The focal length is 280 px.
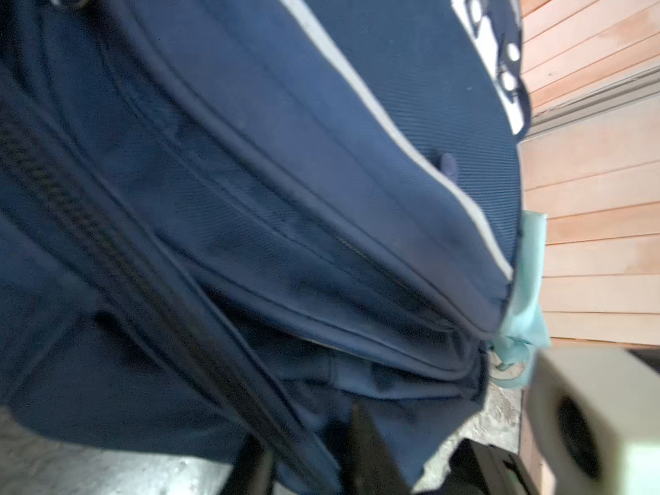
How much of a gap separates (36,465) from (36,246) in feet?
0.22

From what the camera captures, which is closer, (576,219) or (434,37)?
(434,37)

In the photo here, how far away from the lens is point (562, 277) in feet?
2.02

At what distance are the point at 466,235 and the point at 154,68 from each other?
13.5cm

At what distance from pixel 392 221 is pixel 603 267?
0.69 meters

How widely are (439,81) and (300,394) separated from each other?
151mm

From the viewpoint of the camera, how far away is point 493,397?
0.37m

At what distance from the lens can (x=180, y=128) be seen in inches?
2.88

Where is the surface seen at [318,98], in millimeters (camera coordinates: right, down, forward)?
(-4, -45, 90)

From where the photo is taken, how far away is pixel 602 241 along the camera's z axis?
0.58 meters

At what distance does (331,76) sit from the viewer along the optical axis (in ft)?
0.30

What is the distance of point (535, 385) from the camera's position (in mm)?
79

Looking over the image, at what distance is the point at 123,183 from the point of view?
0.237ft

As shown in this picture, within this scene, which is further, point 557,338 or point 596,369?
point 557,338

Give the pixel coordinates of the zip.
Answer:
(95, 239)

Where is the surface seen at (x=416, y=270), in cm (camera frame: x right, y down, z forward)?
(3.6, 0.9, 11.9)

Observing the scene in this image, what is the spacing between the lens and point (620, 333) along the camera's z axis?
1.790 ft

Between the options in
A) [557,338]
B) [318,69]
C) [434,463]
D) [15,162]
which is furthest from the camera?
[557,338]
